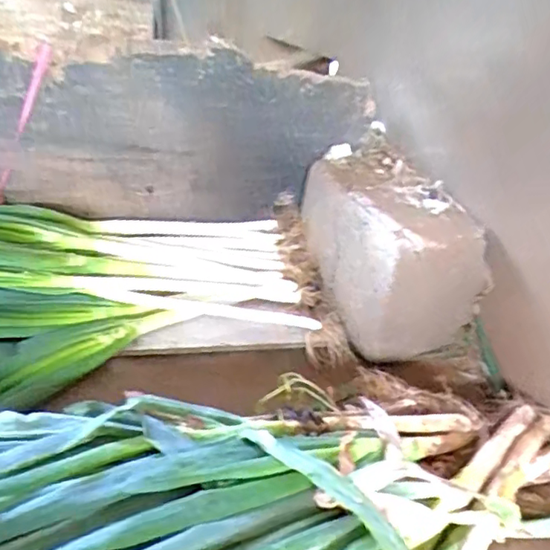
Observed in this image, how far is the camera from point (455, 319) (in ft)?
3.065

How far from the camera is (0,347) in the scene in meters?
0.761

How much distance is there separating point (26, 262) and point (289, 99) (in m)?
0.570

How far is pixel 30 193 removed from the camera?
95.9 centimetres

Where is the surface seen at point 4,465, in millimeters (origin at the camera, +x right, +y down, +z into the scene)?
(-266, 187, 550)

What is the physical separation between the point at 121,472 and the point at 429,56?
2.899 feet

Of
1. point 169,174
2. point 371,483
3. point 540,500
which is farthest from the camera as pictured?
point 169,174

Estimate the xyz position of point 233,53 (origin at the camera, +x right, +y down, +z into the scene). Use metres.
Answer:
(-0.075, -0.402, 1.017)

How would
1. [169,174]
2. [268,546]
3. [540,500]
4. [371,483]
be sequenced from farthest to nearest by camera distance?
[169,174] → [540,500] → [371,483] → [268,546]

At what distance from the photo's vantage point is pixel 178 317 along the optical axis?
0.902 metres

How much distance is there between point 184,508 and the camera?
530 millimetres

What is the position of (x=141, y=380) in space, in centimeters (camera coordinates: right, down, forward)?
(-19.6, 15.5, 82.3)

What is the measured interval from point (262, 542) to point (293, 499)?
0.208 feet

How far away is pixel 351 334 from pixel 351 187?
0.257 meters

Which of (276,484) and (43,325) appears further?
(43,325)

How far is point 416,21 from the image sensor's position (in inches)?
41.06

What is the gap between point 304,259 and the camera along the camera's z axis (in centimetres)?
107.9

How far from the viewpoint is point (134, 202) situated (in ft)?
3.538

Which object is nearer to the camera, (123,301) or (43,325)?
(43,325)

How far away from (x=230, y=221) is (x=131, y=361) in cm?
39.3

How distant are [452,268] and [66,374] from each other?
0.584 m

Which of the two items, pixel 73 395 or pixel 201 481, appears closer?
pixel 201 481

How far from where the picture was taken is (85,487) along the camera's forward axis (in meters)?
0.536
